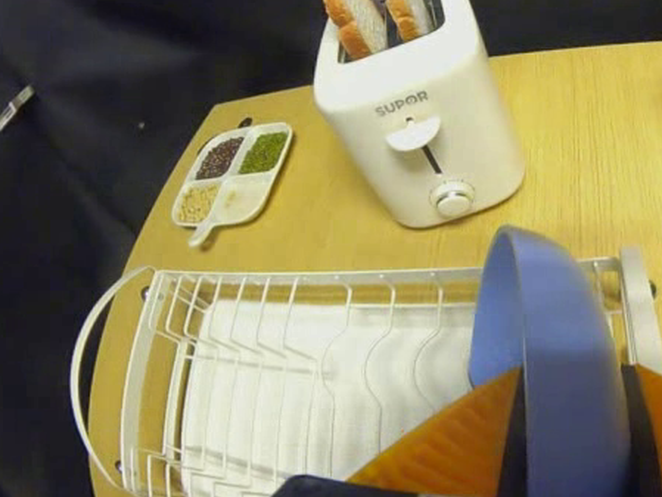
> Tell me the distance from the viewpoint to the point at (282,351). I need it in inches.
15.3
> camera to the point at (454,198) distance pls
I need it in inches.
13.6
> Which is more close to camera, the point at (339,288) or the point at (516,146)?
point at (516,146)
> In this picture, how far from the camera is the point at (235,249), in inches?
19.3
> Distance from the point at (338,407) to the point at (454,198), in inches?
7.8
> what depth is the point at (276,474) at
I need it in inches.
13.5
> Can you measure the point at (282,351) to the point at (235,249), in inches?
5.7
